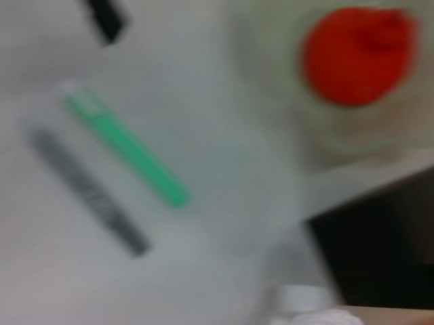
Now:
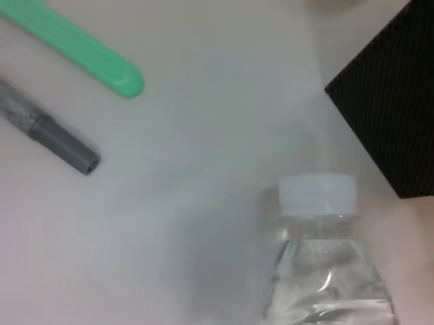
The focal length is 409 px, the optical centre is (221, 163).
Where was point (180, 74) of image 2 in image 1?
[215, 196]
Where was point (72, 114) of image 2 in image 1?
[139, 213]
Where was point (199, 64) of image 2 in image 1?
[229, 191]
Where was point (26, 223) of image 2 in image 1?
[94, 288]
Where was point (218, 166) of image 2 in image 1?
[232, 265]
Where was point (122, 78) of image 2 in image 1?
[178, 194]
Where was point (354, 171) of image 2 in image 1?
[323, 282]
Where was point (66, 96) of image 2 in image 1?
[137, 200]
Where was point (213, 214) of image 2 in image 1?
[225, 300]
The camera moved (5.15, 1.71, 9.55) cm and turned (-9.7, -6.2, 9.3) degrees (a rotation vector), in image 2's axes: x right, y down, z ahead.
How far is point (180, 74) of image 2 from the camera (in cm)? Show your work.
Match in image 1: (215, 196)
Lens distortion: small
Corrected for the turn = (215, 196) rotated by (9.7, 6.2, -9.3) degrees = (259, 124)
Parallax in x = 259 - 180 = 79 px
Pixels from centre = 259 - 221 = 38 px
Depth = (focal length * move right - pixels from centre * move ahead) / parallax = (409 * 5.15 - 38 * 9.55) / 79 = (2106.35 - 362.9) / 79 = 1743.45 / 79 = 22.1 cm
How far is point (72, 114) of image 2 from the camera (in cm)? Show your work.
Match in image 1: (139, 213)
Lens distortion: small
Corrected for the turn = (139, 213) rotated by (9.7, 6.2, -9.3) degrees = (188, 152)
Parallax in x = 188 - 72 = 116 px
Pixels from centre = 188 - 221 = -33 px
Depth = (focal length * move right - pixels from centre * move ahead) / parallax = (409 * 5.15 - (-33) * 9.55) / 116 = (2106.35 - (-315.15)) / 116 = 2421.5 / 116 = 20.9 cm
